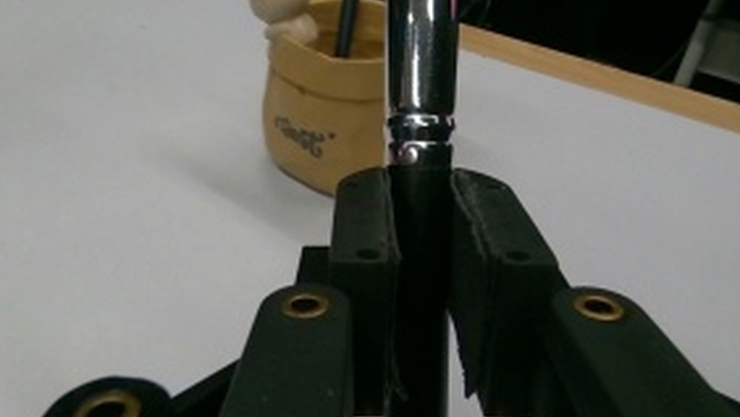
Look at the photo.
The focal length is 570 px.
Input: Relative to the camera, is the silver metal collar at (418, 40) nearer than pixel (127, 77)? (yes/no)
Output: Yes
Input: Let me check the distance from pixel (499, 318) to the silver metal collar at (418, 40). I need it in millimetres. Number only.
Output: 41
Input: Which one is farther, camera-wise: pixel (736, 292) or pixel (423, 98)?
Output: pixel (736, 292)
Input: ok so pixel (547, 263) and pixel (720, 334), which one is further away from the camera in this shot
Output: pixel (720, 334)
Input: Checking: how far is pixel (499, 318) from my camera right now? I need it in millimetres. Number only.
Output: 74
